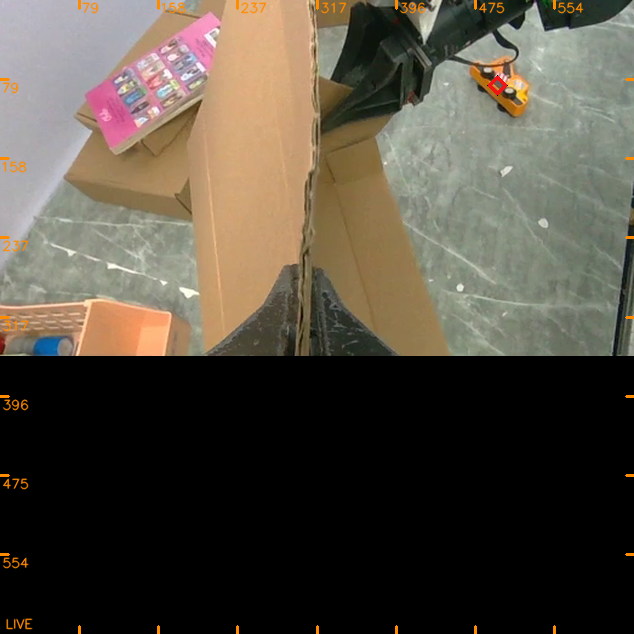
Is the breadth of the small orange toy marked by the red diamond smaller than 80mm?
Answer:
Yes.
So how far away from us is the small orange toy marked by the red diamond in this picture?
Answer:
539mm.
